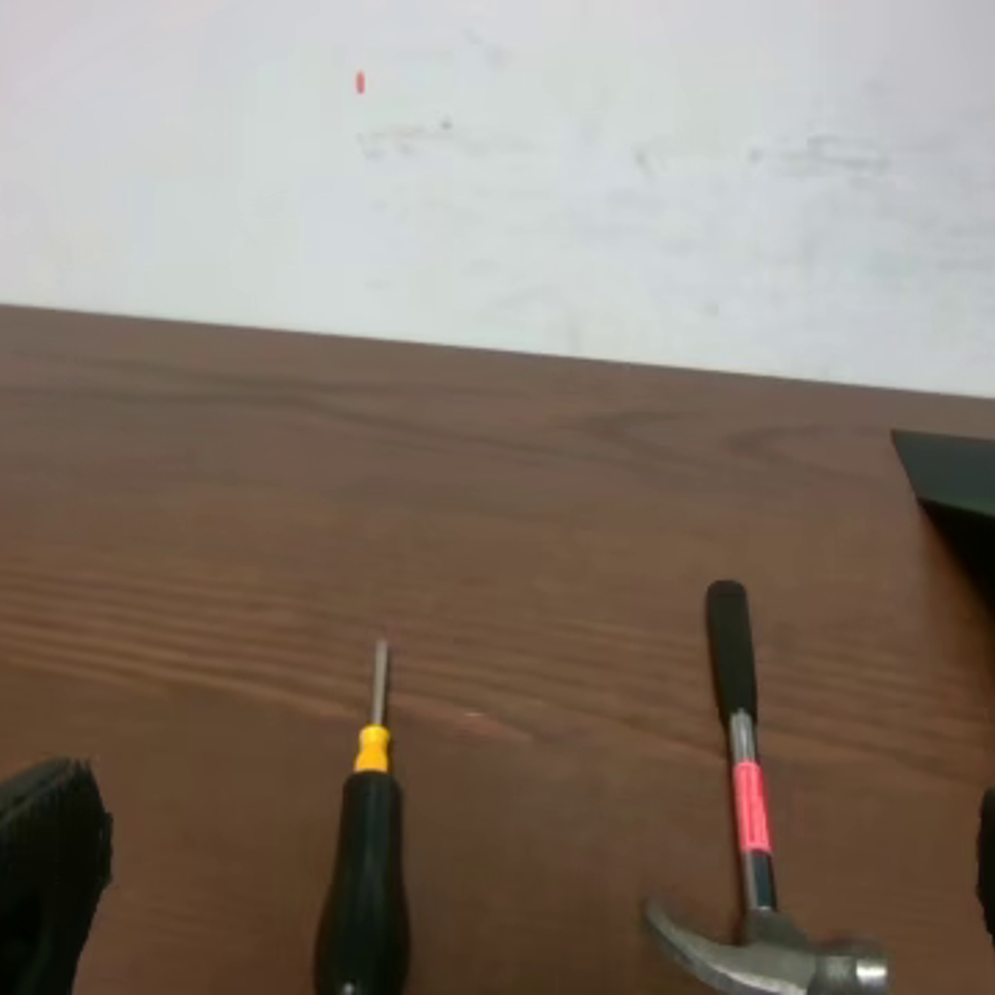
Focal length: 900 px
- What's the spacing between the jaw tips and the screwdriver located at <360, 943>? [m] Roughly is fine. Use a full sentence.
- From the fingertips, the distance to the screwdriver located at <360, 943> comes to 0.17 meters.
